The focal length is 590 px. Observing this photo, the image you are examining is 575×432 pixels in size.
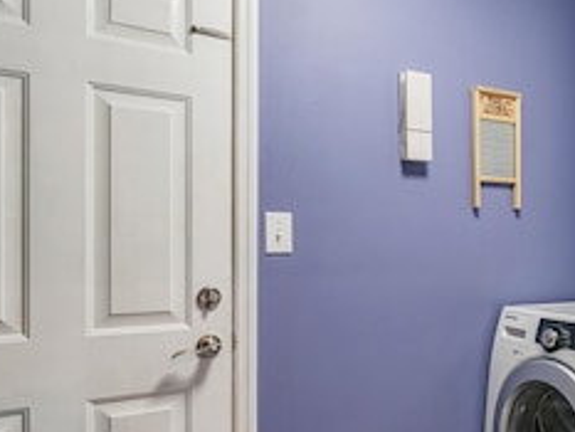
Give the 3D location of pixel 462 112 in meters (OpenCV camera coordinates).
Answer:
(0.60, -0.35, 1.94)

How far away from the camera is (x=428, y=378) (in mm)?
1856

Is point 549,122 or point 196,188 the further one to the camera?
point 549,122

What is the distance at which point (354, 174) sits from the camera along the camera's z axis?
71.5 inches

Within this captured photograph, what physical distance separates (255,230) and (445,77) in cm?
80

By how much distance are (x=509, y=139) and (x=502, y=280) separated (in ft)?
1.66

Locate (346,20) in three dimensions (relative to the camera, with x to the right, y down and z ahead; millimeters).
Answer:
(203, -580, 1830)

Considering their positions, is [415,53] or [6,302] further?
[415,53]

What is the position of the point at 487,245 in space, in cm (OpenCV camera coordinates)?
(70, 10, 195)

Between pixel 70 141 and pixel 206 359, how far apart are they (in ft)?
2.01

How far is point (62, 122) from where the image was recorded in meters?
1.60

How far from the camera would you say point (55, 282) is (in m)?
1.58

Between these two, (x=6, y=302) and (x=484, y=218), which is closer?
(x=6, y=302)

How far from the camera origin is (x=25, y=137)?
158cm

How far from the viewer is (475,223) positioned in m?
1.94

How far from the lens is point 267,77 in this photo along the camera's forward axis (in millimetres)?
1760

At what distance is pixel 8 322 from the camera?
61.5 inches

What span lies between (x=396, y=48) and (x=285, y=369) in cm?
103

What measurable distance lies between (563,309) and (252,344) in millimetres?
972

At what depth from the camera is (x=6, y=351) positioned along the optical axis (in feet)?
5.08

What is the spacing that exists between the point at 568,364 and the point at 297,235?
868mm
